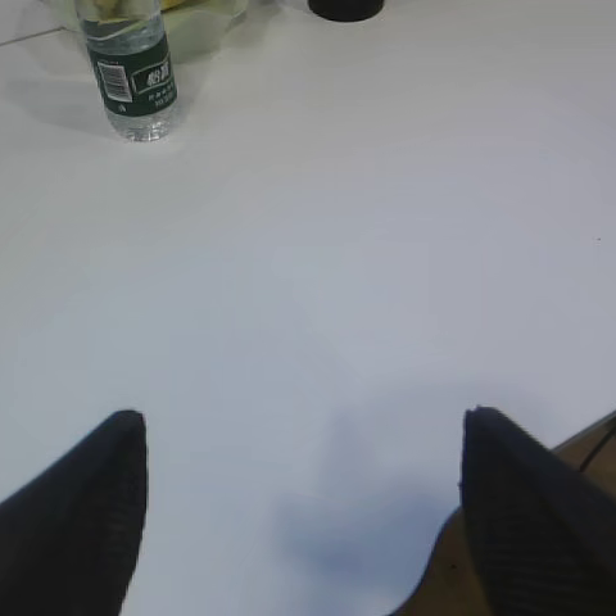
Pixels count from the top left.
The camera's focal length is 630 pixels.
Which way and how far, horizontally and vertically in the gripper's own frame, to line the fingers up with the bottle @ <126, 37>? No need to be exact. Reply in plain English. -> The sideways and vertical offset from the gripper's axis to the bottle @ <126, 37> is 5 inches to the left and 3 inches up.
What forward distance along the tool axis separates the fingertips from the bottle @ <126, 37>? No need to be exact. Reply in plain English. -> The approach-axis offset between the TCP and the bottle @ <126, 37> is 15 inches.
